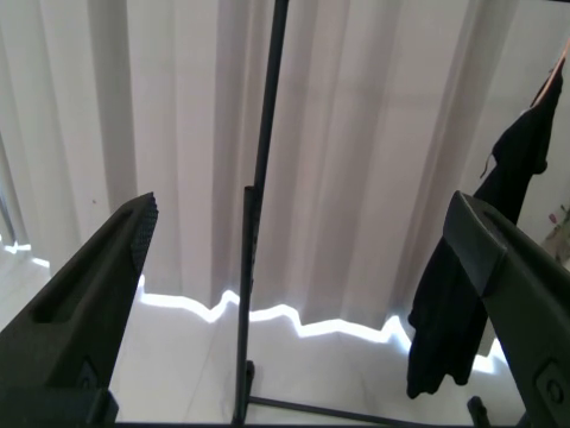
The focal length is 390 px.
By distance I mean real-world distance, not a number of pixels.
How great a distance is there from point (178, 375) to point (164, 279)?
37.3 centimetres

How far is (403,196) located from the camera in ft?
3.983

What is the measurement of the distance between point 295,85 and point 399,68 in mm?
282

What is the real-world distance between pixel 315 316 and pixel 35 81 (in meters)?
1.190

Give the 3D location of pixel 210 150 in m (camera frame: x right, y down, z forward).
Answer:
(-0.227, -0.195, 1.179)

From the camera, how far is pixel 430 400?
1242 mm

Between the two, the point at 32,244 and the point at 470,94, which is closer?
the point at 470,94

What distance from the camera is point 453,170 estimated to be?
1170 mm

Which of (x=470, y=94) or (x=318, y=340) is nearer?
(x=470, y=94)

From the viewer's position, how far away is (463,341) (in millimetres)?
800

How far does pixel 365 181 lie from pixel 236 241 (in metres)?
0.489

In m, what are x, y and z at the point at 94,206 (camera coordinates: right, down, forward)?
(-0.661, -0.027, 1.320)

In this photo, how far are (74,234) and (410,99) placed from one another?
1.233 metres

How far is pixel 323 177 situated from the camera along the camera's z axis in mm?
1208

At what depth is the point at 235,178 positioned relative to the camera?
4.134 feet

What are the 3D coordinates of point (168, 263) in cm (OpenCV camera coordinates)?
(-43.3, 18.2, 142.2)

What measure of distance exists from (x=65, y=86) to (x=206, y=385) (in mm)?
990

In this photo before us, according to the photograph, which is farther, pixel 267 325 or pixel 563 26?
pixel 267 325

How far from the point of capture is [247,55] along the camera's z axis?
1.059 meters

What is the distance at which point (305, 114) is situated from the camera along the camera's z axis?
3.722ft

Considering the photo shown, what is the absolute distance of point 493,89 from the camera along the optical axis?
40.84 inches
